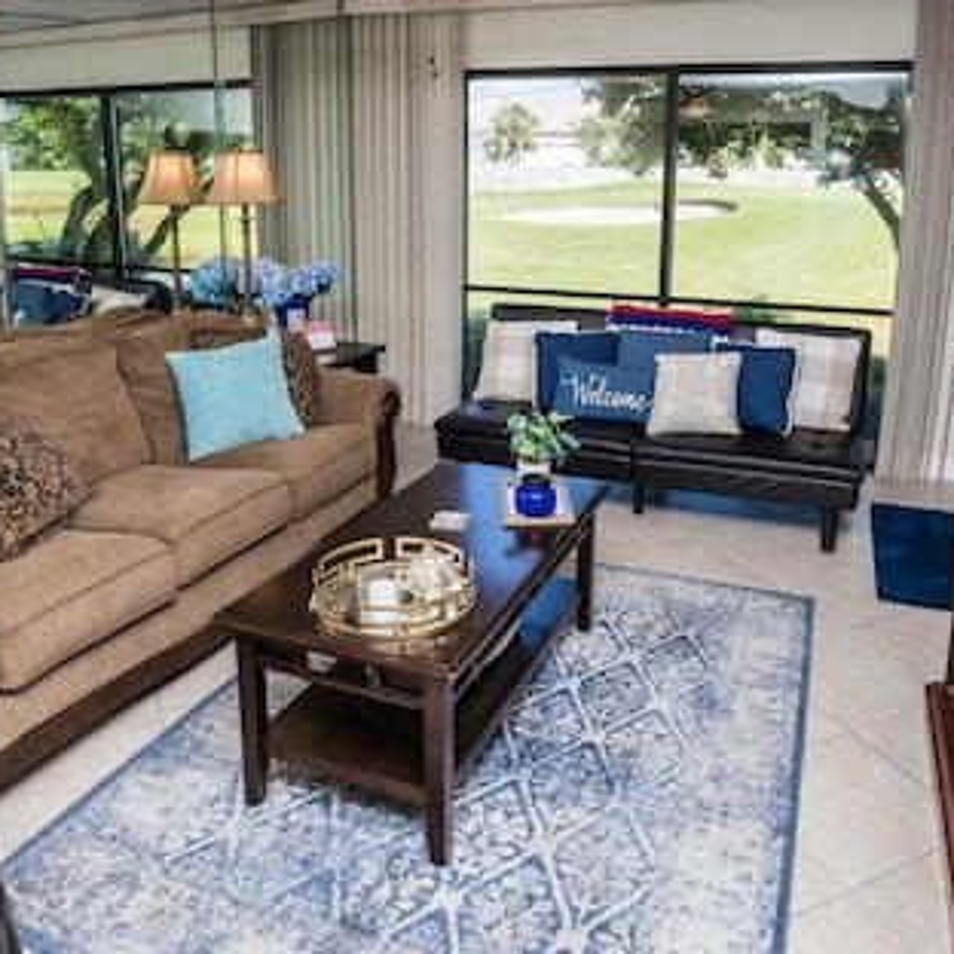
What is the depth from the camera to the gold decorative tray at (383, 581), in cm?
246.9
